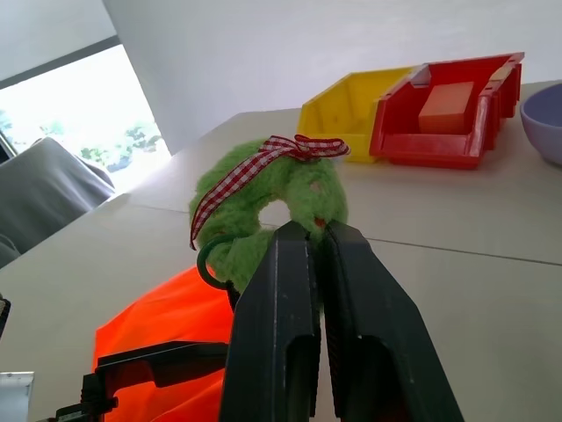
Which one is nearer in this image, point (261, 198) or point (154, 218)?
point (261, 198)

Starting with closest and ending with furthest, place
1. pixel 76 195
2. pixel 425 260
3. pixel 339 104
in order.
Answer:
pixel 425 260 → pixel 339 104 → pixel 76 195

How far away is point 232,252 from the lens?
0.11 meters

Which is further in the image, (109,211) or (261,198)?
(109,211)

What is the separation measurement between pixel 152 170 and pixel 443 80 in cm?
57.7

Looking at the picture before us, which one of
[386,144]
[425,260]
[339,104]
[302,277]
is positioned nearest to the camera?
[302,277]

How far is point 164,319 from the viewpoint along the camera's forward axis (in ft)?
1.01

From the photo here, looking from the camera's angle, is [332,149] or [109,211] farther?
[109,211]

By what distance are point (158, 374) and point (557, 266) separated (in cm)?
27.5

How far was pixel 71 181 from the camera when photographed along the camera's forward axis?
3.096ft

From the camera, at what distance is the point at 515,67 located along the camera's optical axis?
41.9 cm

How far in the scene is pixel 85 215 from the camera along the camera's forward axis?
2.161 ft

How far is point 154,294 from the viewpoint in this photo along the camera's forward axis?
0.34 meters

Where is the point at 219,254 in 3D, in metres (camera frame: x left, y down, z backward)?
(0.018, 0.015, -0.114)

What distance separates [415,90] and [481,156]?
0.15m

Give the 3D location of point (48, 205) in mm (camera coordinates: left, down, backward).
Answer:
(582, -11, -891)

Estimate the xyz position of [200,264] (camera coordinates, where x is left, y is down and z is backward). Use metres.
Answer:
(0.025, 0.018, -0.117)

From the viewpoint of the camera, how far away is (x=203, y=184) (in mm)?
127

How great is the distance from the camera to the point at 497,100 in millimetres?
379

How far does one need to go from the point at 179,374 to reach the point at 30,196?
88.5cm

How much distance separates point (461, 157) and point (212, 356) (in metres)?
0.32

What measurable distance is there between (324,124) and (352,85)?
0.311 feet

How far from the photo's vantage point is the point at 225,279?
114 millimetres
